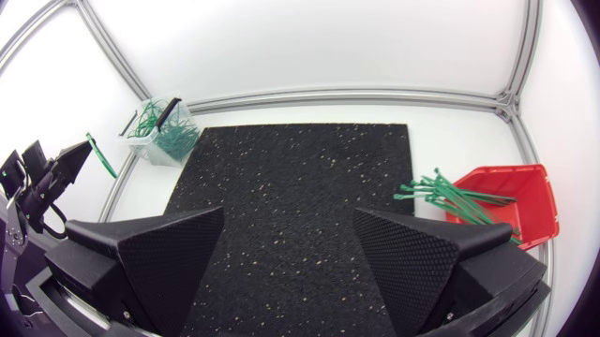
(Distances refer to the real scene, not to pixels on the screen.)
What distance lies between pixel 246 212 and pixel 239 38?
17.61 inches

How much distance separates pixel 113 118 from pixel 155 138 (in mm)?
403

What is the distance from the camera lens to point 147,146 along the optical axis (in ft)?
1.665

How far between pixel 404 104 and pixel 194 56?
0.640 m

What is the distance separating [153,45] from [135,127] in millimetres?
296

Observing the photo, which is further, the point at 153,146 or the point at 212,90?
the point at 212,90

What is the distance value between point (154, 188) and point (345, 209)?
583 millimetres

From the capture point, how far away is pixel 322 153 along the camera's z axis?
0.474 meters

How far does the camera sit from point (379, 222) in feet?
0.261

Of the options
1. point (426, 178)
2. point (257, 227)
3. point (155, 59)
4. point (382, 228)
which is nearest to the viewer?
point (382, 228)

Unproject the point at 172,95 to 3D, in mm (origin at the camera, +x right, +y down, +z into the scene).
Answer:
(-361, -191, 555)

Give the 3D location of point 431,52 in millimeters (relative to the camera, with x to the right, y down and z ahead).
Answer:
(345, -259, 393)

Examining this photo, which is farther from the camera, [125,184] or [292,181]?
[125,184]

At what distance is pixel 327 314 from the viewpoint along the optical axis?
28.1cm

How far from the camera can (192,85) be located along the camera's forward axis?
0.688 metres

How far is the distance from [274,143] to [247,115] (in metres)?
0.179

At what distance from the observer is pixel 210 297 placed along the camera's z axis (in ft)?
1.124

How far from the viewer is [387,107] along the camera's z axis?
51.9 centimetres

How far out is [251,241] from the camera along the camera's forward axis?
15.63 inches

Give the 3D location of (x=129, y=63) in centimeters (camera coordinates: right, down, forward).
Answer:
(-66.0, -38.8, 62.1)

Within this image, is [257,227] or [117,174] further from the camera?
[117,174]

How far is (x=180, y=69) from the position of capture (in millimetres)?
629

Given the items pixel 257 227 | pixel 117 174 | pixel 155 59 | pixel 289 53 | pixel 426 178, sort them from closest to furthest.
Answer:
pixel 426 178, pixel 257 227, pixel 289 53, pixel 155 59, pixel 117 174
